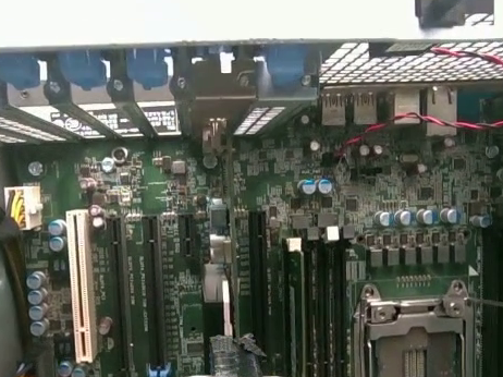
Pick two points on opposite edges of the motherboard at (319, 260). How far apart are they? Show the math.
True size ≈ 27.7 cm
Opposite edges: (27, 259), (488, 262)
Apparent size = √((488 - 27)² + (262 - 259)²) = 461 px
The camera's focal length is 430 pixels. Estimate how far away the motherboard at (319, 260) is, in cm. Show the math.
Depth = focal length · true size / apparent size = 430 · 27.7 / 461 = 25.8 cm
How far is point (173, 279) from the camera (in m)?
0.253
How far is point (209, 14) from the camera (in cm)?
9.8
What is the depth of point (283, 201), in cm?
25.3
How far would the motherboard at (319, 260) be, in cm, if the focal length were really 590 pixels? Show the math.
Depth = focal length · true size / apparent size = 590 · 27.7 / 461 = 35.5 cm
